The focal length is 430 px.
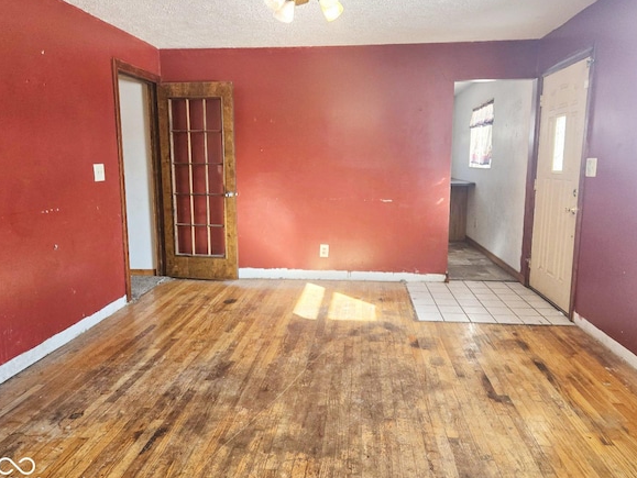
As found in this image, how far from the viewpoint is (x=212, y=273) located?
4700 millimetres

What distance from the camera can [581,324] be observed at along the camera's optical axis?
328 cm

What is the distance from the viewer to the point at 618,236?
9.22 feet

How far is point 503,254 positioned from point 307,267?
7.74 ft

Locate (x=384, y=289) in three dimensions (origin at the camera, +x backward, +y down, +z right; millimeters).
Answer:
(-4321, 510, 668)

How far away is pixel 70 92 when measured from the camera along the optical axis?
10.3 feet

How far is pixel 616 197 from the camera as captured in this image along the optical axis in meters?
2.82

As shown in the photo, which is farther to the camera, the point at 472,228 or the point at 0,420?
the point at 472,228

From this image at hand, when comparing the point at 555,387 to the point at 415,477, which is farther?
the point at 555,387

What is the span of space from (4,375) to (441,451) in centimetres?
248

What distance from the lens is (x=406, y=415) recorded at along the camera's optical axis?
2.18m

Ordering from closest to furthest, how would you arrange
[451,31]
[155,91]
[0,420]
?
[0,420], [451,31], [155,91]

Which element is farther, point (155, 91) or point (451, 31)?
point (155, 91)

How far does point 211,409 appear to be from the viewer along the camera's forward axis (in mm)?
2252

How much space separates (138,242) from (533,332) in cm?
404

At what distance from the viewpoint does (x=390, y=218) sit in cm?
455

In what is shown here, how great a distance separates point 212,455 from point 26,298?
1.73 m

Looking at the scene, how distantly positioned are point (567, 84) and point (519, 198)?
1.39m

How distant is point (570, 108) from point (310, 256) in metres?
2.79

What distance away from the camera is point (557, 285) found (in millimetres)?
3713

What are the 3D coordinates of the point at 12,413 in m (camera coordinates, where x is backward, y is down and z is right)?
(-2.23, 0.89, -1.55)

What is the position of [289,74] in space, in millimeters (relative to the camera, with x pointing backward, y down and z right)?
(-4426, -1710, -295)

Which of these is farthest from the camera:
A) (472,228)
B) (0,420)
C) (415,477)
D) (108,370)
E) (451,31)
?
(472,228)
